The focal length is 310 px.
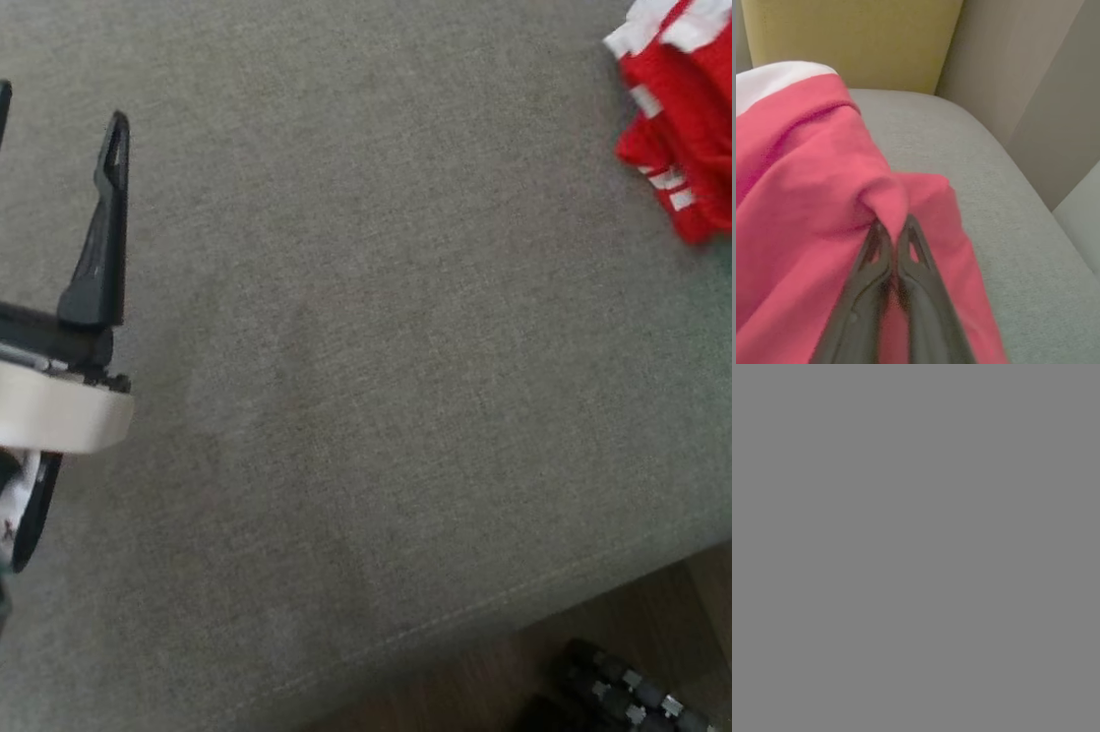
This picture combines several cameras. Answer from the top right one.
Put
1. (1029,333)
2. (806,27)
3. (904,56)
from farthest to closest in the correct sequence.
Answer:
(904,56)
(806,27)
(1029,333)

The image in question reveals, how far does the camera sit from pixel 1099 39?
1.155ft

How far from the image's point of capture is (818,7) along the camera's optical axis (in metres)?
0.385

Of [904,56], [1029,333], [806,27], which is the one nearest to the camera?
[1029,333]

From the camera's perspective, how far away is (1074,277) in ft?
0.899

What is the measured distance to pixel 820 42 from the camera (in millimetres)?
416

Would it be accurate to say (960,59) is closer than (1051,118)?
No

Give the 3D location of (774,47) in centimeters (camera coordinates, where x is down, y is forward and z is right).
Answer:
(-18.4, 41.2, -19.6)

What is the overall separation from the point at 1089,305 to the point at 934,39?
40.6cm

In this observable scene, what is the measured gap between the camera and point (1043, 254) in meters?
0.284

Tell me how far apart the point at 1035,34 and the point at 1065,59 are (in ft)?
0.165

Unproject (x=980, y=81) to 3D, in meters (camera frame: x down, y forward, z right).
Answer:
(-0.151, 0.480, 0.093)

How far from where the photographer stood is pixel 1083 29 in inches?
13.55

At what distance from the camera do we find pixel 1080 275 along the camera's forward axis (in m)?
0.278

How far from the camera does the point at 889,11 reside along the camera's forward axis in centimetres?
42.0

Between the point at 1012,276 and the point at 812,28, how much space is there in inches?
15.04

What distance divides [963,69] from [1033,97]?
0.501 feet

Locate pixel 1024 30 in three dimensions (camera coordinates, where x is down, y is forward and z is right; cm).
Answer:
(-18.6, 39.8, 13.1)

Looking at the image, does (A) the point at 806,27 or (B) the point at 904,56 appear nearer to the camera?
(A) the point at 806,27

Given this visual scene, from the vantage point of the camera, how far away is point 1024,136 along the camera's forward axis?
437 millimetres

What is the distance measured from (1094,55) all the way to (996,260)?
26.5 cm

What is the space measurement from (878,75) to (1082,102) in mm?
285
